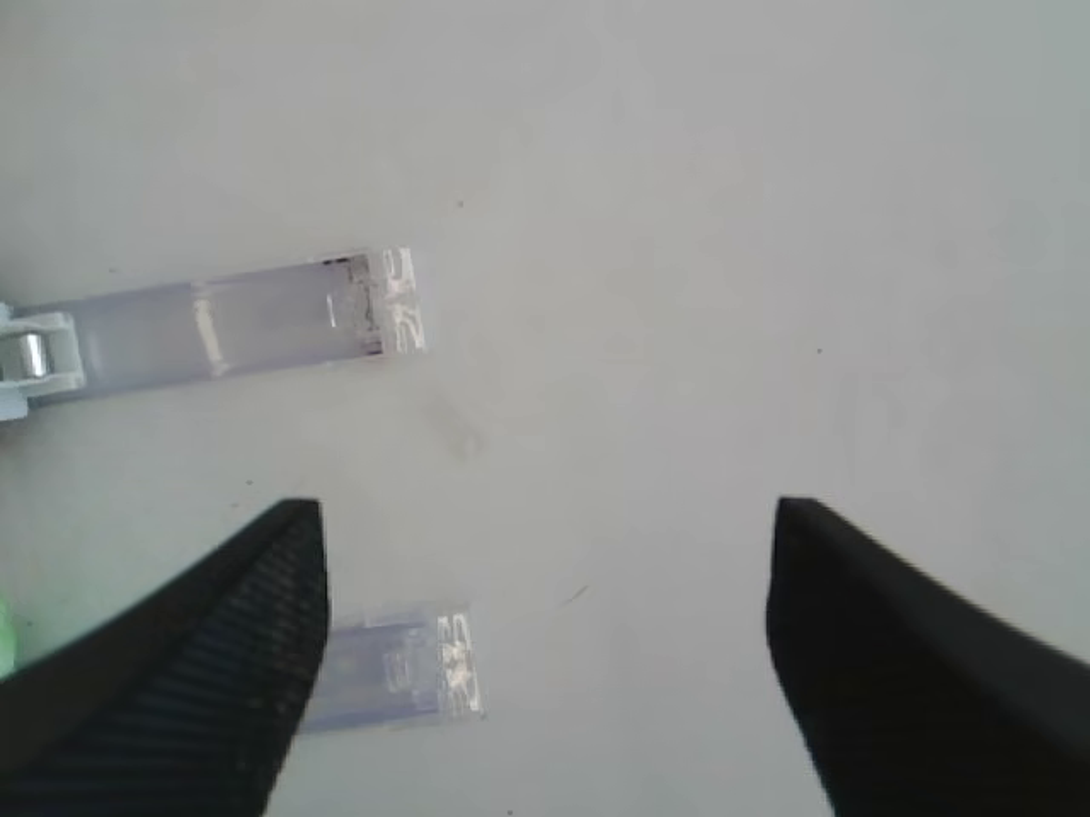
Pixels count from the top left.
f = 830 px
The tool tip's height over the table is 16.2 centimeters.
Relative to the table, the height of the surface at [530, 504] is 0.0 centimeters.
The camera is 28.3 centimeters above the table.
